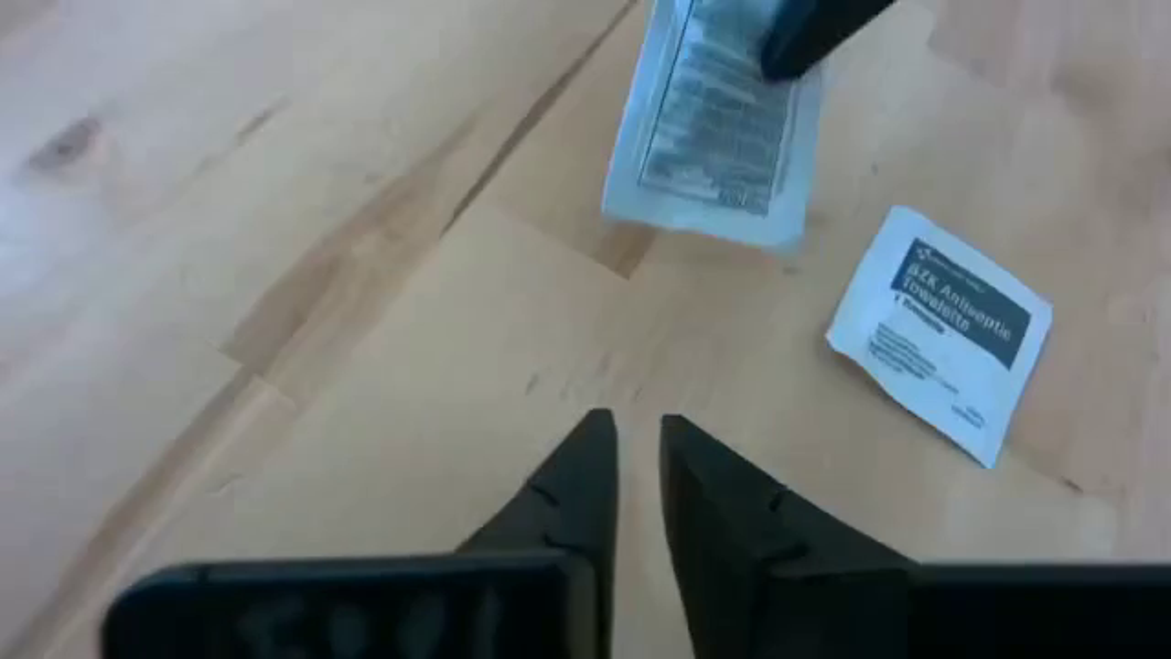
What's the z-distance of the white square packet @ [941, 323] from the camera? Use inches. 6.0
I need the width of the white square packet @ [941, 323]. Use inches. 2.0
